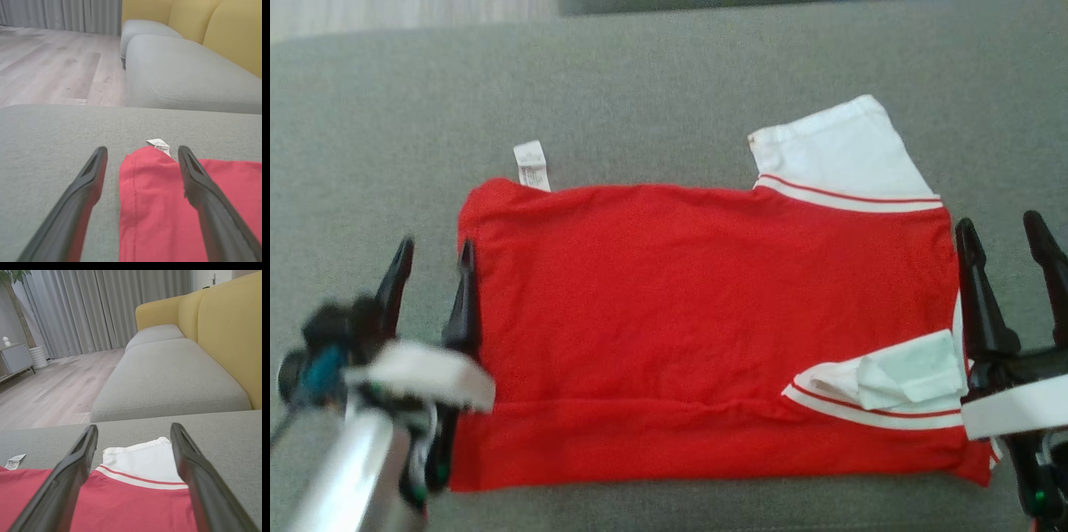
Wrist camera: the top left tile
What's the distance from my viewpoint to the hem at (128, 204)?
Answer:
Somewhere near 6.8 inches.
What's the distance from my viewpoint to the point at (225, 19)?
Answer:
Somewhere near 44.6 inches.
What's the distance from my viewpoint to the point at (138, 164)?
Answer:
Somewhere near 7.9 inches.
